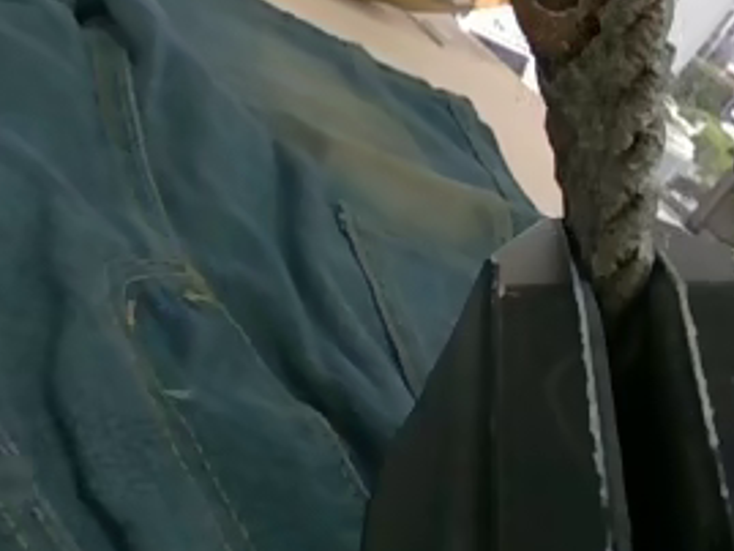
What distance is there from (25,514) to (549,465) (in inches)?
6.05

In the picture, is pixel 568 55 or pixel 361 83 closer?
pixel 568 55

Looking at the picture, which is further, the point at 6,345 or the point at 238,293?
the point at 238,293

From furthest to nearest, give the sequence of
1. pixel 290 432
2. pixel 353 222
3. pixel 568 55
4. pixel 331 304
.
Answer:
pixel 353 222 > pixel 331 304 > pixel 290 432 > pixel 568 55

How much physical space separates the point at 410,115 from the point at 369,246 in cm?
18.2

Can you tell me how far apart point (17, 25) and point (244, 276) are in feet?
0.370

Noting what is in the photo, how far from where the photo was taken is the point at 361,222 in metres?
0.382

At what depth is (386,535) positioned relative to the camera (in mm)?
65

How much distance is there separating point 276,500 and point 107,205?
9.9 centimetres

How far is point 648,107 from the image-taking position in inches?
3.02

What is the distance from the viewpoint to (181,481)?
0.733 ft

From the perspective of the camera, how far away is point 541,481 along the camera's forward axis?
0.204 feet

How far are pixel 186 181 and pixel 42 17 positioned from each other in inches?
3.10

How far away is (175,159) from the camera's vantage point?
33.0 centimetres

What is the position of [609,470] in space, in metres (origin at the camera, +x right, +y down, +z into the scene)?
(0.014, 0.011, 0.063)

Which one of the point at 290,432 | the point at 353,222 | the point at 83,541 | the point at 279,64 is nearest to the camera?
the point at 83,541

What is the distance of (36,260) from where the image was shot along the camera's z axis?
0.839 feet

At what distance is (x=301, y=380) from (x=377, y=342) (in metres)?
0.047

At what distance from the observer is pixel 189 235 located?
30.4 centimetres

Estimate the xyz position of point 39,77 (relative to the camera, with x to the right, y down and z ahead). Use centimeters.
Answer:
(-9.5, -5.8, 32.3)

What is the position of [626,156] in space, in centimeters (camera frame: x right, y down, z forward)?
(1.9, -0.9, 7.8)

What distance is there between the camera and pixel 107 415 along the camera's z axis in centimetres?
22.6

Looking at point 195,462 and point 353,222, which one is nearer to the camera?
point 195,462
